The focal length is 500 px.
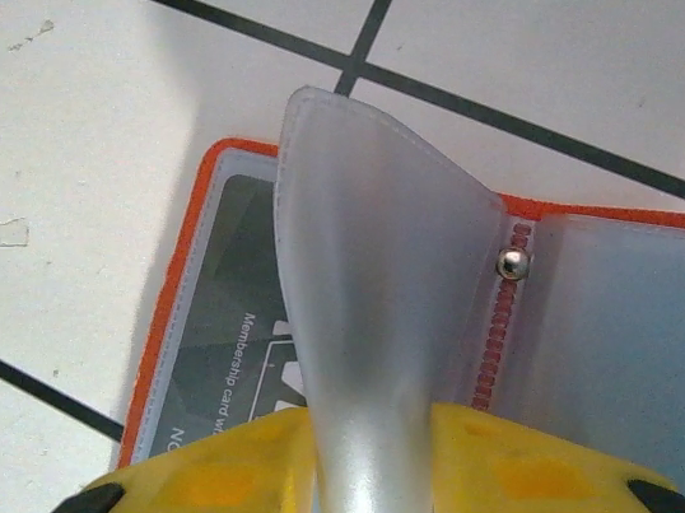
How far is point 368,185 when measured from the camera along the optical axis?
0.333ft

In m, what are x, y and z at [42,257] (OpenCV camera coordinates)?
(-0.074, 0.000, 0.125)

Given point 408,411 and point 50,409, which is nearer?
point 408,411

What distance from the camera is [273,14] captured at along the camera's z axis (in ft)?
0.40

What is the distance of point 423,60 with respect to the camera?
0.11 meters

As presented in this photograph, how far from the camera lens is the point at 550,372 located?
0.10 metres

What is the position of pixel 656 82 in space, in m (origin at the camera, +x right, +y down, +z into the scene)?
(0.068, -0.038, 0.106)

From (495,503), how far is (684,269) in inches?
2.64

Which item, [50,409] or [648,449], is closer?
[648,449]

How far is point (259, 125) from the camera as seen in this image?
0.12 metres

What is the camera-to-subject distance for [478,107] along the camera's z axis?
11.1 centimetres

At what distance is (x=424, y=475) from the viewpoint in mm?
98

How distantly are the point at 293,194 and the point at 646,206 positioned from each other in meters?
0.07

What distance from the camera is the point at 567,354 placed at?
10.0 cm

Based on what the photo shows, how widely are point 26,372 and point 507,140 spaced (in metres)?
0.13

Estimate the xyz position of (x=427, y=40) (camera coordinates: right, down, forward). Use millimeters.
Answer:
(20, -50, 114)

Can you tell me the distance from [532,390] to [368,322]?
3.7 centimetres

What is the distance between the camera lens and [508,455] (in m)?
0.07

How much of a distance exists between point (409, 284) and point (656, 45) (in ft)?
0.25

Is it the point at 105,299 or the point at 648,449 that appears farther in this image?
the point at 105,299

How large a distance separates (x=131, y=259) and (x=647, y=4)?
13.2 centimetres
